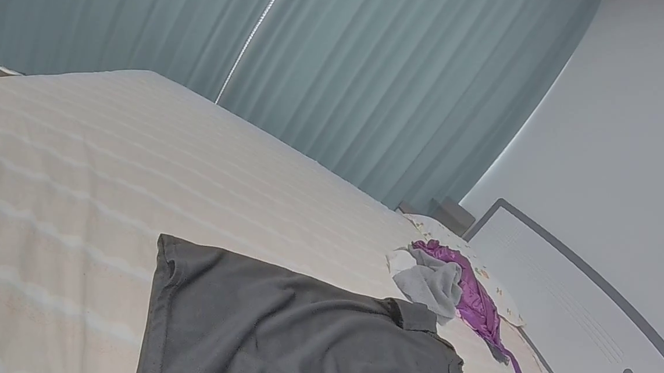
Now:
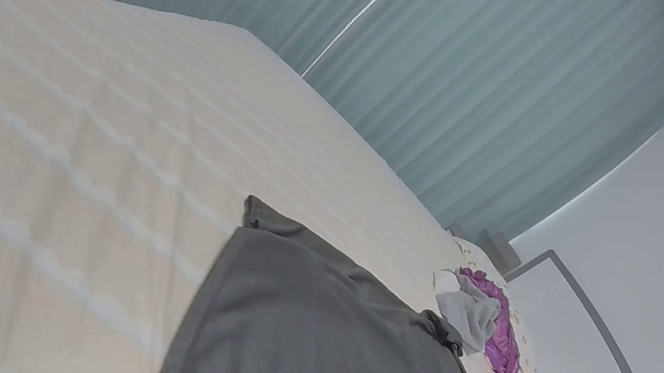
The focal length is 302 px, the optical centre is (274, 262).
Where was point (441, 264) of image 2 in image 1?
[393, 244]
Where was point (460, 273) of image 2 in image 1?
[413, 248]
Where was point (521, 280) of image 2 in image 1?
[480, 236]
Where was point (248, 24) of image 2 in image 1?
[153, 64]
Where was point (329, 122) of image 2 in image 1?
[249, 138]
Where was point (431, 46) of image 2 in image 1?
[332, 40]
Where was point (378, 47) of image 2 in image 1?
[283, 54]
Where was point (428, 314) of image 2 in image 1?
[385, 299]
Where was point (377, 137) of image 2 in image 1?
[305, 141]
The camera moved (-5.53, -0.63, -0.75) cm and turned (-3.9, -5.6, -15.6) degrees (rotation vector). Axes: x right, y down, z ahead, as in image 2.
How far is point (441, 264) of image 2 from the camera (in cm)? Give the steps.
In image 1: (393, 244)
Lens distortion: too large to triangulate
Depth by eye ≈ 94.7 cm
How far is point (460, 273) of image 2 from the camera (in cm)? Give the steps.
In image 1: (413, 248)
Lens distortion: too large to triangulate
Depth by eye ≈ 81.9 cm
